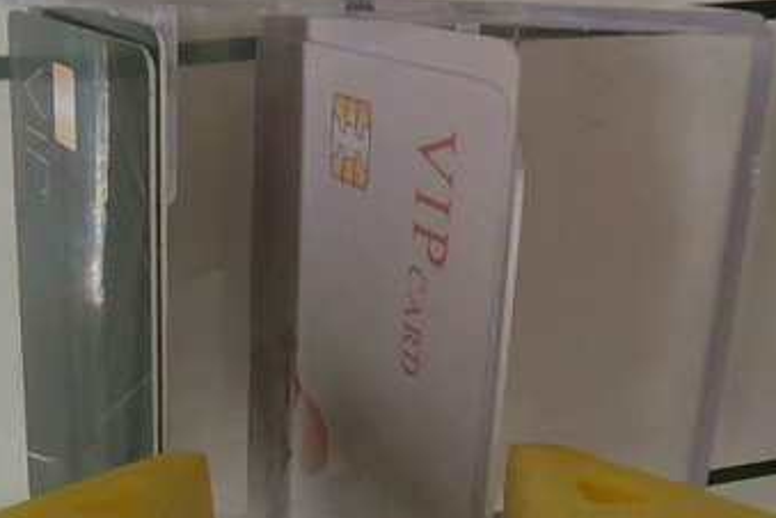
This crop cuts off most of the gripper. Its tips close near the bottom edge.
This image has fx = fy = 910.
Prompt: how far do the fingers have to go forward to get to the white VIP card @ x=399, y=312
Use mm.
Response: 23 mm

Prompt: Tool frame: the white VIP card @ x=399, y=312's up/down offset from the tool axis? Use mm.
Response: up: 6 mm

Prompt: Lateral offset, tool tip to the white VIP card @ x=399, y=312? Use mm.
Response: right: 5 mm

